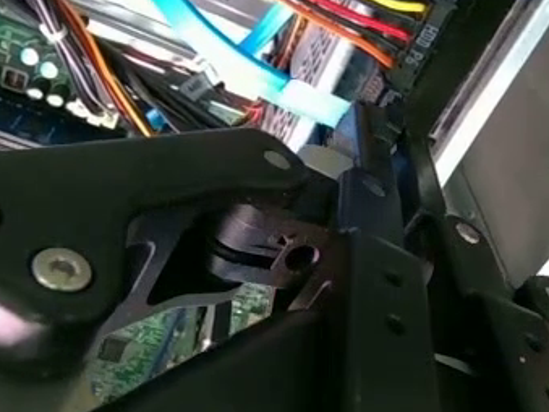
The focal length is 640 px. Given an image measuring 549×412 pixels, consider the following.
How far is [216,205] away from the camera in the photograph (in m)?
0.100

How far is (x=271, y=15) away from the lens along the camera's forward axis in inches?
9.64

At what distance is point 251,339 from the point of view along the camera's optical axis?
82 mm

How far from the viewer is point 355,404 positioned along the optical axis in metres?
0.068

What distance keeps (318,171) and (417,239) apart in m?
0.024

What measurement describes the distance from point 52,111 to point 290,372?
0.261 metres

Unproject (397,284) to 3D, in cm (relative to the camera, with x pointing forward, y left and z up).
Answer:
(9.2, -1.8, -1.1)

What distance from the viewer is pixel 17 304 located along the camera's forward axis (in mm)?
67

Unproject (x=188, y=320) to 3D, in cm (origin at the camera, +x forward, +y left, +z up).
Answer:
(36.6, 4.7, -6.4)

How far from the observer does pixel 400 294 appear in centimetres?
8.8

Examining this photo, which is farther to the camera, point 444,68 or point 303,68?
point 303,68

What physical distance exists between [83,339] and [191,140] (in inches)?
1.70

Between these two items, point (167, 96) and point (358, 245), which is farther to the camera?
point (167, 96)

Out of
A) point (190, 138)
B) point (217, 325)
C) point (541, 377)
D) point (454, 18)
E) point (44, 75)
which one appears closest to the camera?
point (541, 377)

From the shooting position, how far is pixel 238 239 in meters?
0.107

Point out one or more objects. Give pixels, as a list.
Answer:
- blue flat cable (175, 5)

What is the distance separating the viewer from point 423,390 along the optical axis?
74 millimetres
